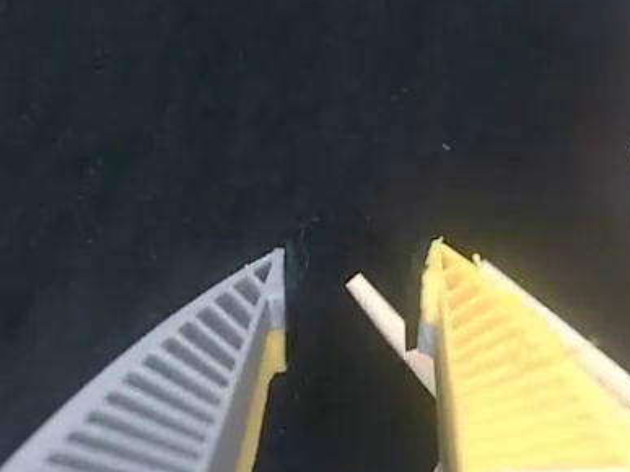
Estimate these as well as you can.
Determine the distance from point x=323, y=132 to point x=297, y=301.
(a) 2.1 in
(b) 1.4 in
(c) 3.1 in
(b)
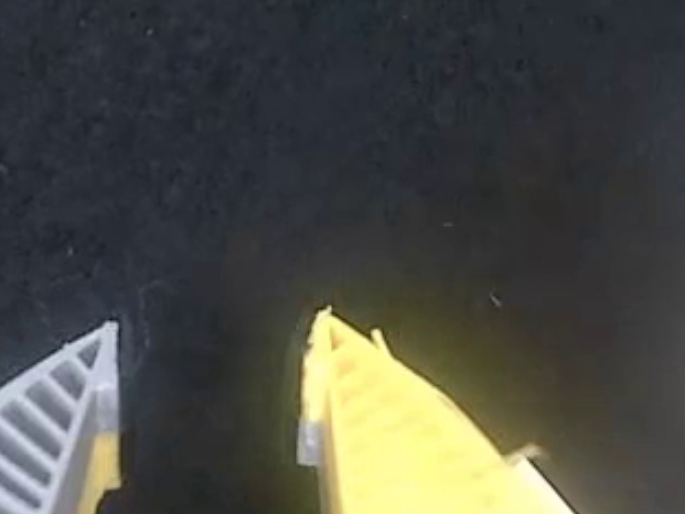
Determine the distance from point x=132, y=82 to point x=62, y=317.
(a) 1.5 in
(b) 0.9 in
(a)
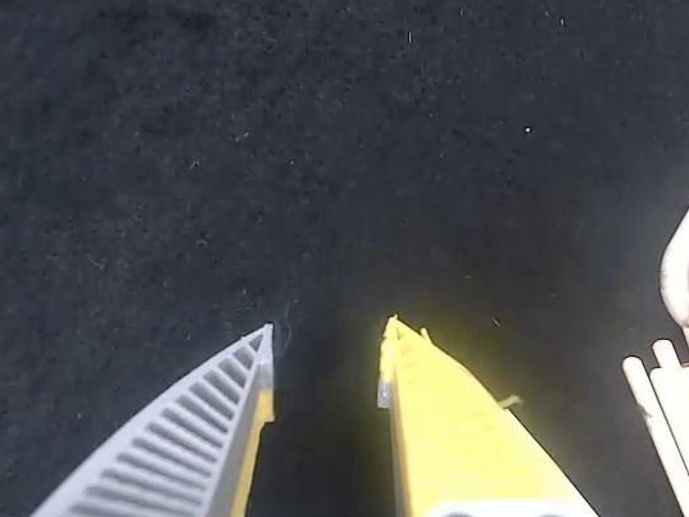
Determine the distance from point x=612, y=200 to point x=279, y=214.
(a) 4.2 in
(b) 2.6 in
(a)
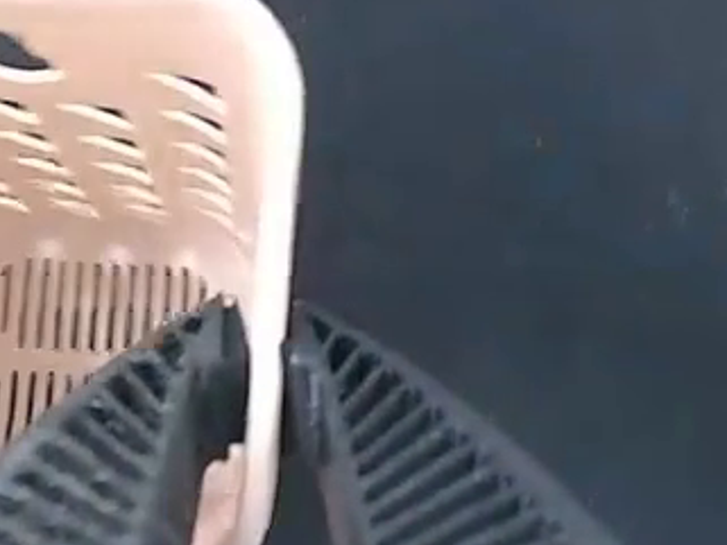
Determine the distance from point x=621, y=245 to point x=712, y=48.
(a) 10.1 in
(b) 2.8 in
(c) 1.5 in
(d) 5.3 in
(b)
